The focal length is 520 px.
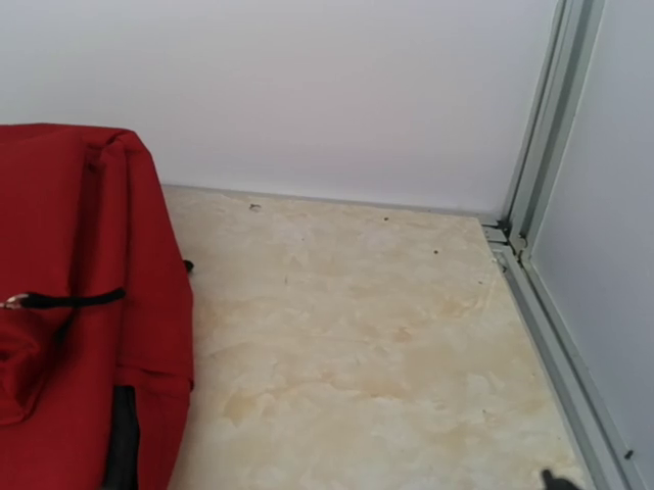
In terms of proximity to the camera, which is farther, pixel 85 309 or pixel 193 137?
pixel 193 137

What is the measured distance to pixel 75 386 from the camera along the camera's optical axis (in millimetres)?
195

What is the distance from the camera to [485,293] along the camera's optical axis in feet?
1.227

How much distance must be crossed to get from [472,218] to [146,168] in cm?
29.8

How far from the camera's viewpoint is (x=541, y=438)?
0.261 metres

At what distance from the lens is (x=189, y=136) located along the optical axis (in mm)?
469

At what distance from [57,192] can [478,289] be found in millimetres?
289

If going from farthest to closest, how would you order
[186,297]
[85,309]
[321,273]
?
[321,273] > [186,297] > [85,309]

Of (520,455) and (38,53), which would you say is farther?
(38,53)

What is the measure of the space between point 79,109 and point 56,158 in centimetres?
22.1

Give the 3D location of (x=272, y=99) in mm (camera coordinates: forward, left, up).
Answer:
(450, 44, 129)

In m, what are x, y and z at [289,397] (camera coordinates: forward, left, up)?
(0.272, 0.017, -0.081)

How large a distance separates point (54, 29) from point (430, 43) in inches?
13.10

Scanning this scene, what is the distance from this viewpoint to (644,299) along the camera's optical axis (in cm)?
31.3

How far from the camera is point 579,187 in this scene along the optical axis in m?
0.409

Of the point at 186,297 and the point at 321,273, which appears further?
the point at 321,273

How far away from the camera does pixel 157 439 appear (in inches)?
8.16

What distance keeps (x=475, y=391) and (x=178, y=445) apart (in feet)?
0.550

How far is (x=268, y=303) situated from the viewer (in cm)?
33.8

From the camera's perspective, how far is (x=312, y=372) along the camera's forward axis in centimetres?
29.0

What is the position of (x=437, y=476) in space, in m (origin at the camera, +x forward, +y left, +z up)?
(0.239, -0.056, -0.113)

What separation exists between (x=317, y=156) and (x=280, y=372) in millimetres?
246

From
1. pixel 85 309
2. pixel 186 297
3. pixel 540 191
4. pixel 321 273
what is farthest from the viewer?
pixel 540 191
